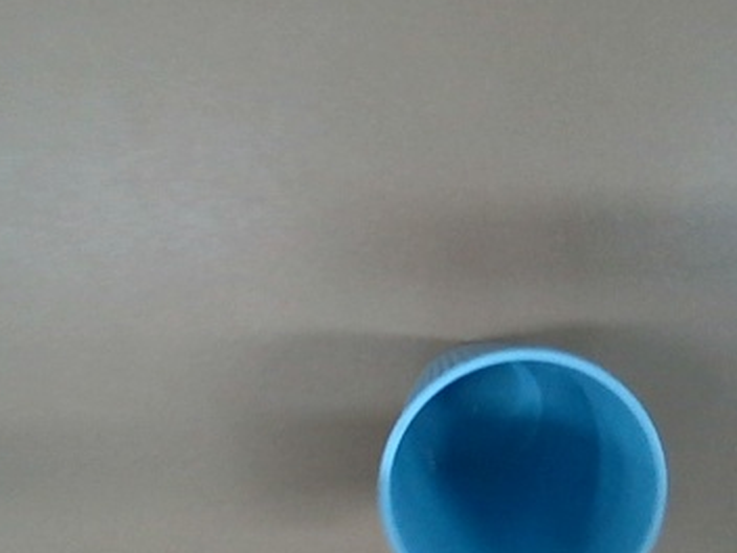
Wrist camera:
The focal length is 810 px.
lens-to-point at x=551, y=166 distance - 0.315 m
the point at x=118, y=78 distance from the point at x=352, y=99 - 0.089 m
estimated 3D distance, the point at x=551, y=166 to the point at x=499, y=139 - 0.023 m
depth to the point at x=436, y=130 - 0.314 m
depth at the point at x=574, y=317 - 0.318 m
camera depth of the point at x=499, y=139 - 0.314 m
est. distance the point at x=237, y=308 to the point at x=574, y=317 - 0.132 m
